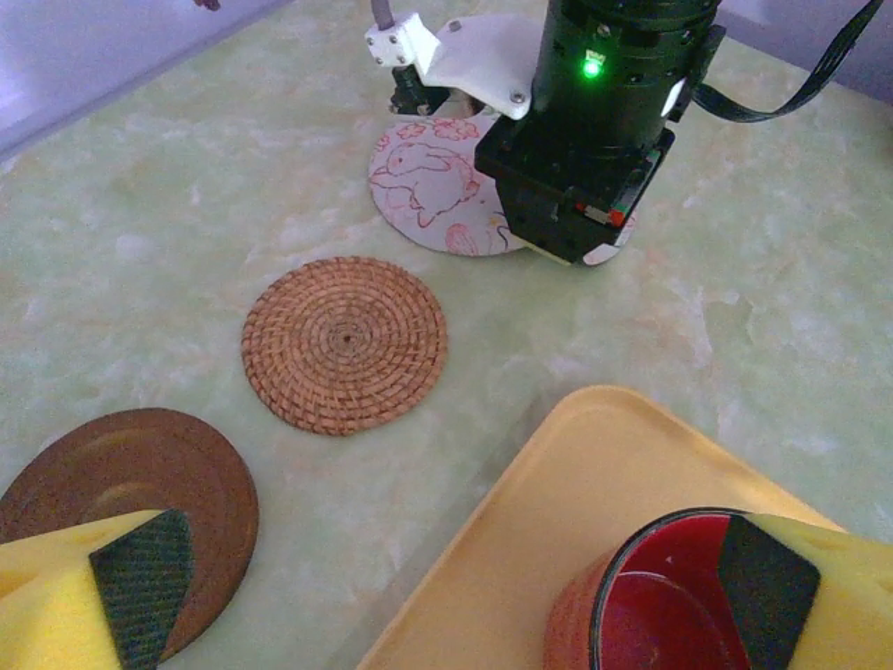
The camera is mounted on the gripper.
With pixel x increasing to the right, is the red cup located at (656, 600)'s x-coordinate minus the image centre's x negative or positive? Answer in JSON. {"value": "positive"}
Which way does the red cup located at (656, 600) travel if it's shoved outward, away from the photo's middle, left or right? Answer in JSON. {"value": "right"}
